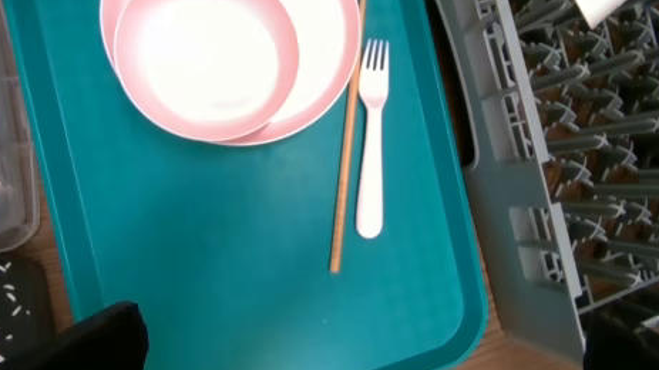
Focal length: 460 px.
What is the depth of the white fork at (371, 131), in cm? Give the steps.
True span ≈ 16.2 cm
Edge pixels: (367, 238), (376, 40)
Span in pixels = √((376 - 367)² + (238 - 40)²) = 198 px
Depth = focal length · true span / span in pixels = 460 · 16.2 / 198 = 37.6 cm
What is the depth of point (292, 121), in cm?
35.5
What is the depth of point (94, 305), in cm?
32.1
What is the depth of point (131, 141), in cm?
33.8
